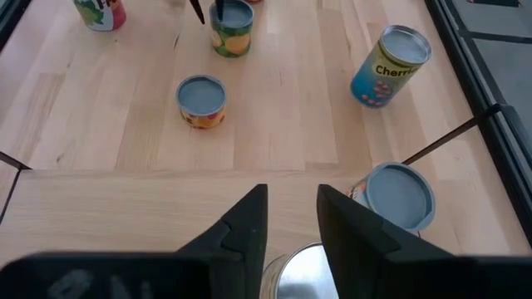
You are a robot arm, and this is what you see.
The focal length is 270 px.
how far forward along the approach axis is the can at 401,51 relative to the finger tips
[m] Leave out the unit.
0.263
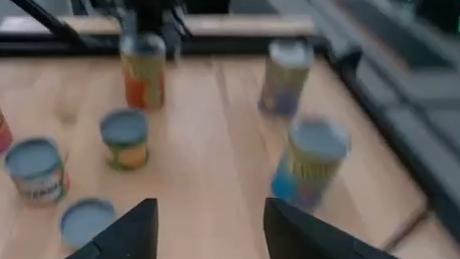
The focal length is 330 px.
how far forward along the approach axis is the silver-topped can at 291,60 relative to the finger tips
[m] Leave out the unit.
0.400
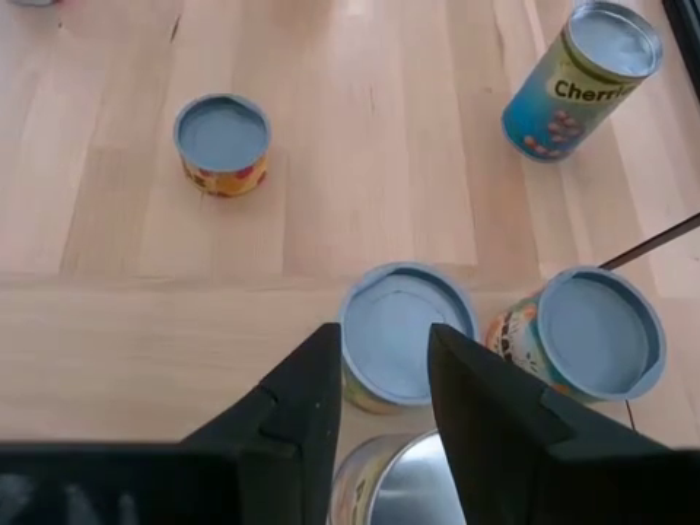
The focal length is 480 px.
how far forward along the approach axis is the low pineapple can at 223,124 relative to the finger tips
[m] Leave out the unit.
0.241
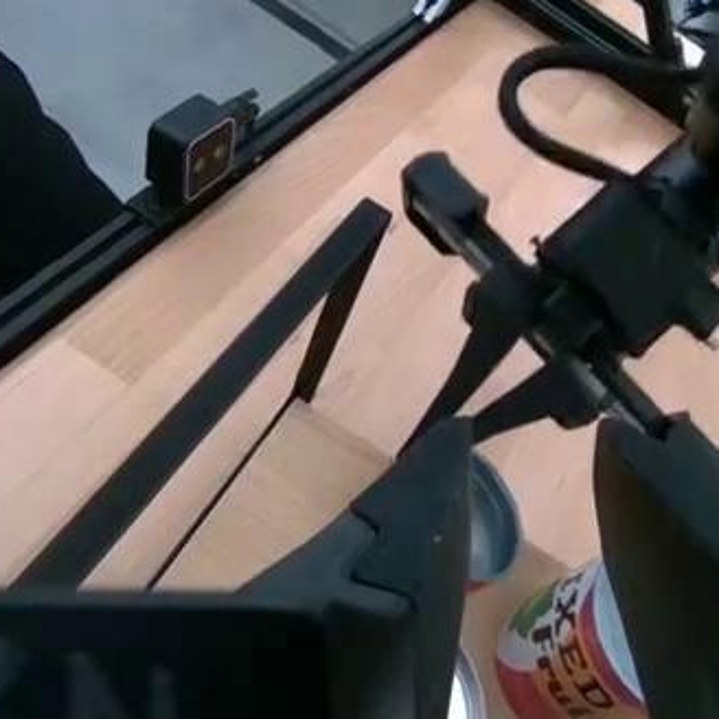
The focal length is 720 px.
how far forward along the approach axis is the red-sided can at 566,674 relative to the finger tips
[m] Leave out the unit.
0.104
